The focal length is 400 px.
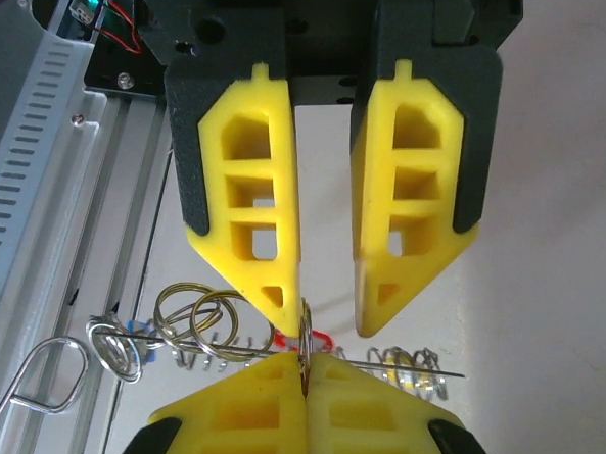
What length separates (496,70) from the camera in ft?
0.279

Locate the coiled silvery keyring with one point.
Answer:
(409, 365)

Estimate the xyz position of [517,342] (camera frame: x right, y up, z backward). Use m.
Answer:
(0.165, -0.089, -0.307)

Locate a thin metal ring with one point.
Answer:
(304, 338)

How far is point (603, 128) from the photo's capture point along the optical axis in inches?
15.55

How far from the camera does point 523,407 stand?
0.290m

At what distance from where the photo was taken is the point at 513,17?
0.105m

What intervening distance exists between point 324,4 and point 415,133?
0.035 metres

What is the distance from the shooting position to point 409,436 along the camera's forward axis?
0.059 meters

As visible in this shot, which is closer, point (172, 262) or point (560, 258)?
point (172, 262)

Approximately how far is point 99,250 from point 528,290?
1.100 ft

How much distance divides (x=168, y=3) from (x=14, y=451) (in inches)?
11.19

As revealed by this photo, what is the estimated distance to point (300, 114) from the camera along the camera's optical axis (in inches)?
14.06

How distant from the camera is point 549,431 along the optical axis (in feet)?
0.939

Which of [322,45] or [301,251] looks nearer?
[322,45]

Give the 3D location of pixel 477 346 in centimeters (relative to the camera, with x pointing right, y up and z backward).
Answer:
(13.2, -9.0, -30.2)

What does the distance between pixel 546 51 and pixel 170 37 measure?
455mm

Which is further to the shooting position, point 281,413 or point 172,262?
point 172,262

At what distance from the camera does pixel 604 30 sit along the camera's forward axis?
446mm
